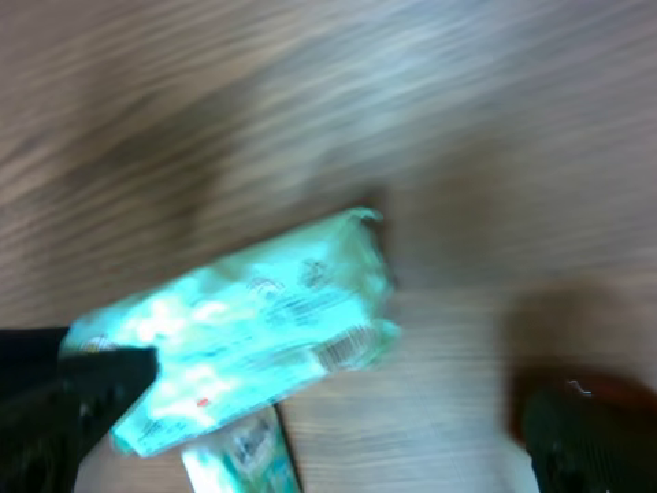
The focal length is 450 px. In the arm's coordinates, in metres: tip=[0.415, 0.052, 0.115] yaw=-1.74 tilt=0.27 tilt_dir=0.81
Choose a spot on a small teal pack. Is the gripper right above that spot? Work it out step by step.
Small teal pack: pixel (267, 321)
Spot straight below the gripper: (358, 285)
Offset right in the picture ≈ -0.029 m
Offset up in the picture ≈ -0.009 m
Picture right, in the arm's axes = (cos(yaw), sin(yaw)) = (cos(-1.74), sin(-1.74)) = (-0.168, -0.986)
Picture up, in the arm's axes = (-sin(yaw), cos(yaw)) = (0.986, -0.168)
Move = offset right · picture right + offset up · picture up = -0.029 · (-0.168, -0.986) + (-0.009) · (0.986, -0.168) = (-0.004, 0.030) m
Goal = tip + move = (0.415, 0.052) + (-0.004, 0.030) = (0.411, 0.082) m
Distance to move = √((-0.004)² + 0.030²) = 0.030 m
Lined up (within 0.02 m)? 0.030 ≥ 0.02, so no
